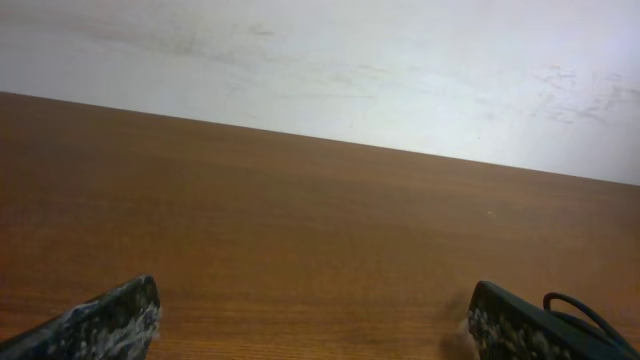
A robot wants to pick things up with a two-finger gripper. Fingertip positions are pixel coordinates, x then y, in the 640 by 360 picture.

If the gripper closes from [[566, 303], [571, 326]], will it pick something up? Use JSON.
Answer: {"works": false, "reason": "too_narrow"}

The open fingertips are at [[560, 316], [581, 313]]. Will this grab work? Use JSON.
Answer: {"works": false, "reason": "finger_hits_object"}

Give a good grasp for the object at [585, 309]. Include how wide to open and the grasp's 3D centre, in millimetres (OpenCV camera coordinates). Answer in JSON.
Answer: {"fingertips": [[554, 307], [588, 322]], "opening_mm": 28, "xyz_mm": [240, 128, 307]}

